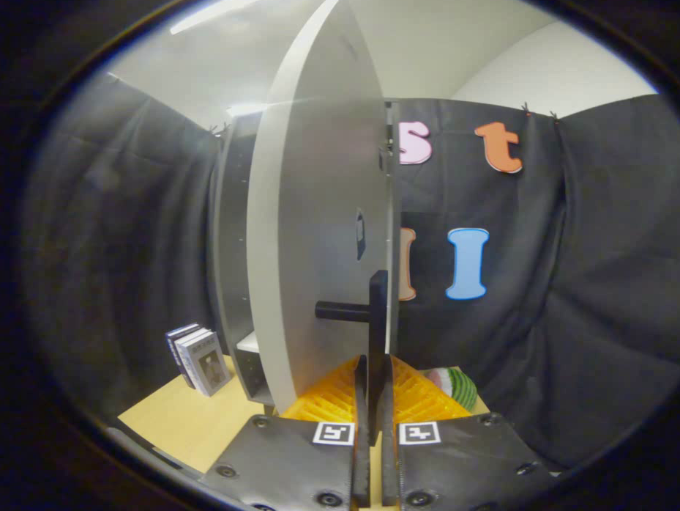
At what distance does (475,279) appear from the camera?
2.518 feet

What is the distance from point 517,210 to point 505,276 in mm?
287

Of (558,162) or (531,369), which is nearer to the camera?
(558,162)

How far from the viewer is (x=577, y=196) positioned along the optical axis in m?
0.529

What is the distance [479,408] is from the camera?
50.4cm

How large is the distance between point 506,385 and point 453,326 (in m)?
0.529

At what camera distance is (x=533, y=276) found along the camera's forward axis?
690mm

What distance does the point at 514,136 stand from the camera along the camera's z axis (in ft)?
2.104

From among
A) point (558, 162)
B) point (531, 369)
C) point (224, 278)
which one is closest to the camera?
point (224, 278)

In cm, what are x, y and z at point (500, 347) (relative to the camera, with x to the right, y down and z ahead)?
(64.8, 43.9, 76.1)

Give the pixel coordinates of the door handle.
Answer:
(377,311)

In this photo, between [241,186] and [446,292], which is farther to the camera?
[446,292]

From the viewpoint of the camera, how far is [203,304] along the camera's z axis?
100.8 centimetres

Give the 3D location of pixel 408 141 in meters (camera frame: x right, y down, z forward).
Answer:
(0.236, -0.495, 0.778)

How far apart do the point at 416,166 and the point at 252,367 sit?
905 millimetres

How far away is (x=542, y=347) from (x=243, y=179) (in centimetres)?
126.1

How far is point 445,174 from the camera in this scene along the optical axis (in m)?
0.754

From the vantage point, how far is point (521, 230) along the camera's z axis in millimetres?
688
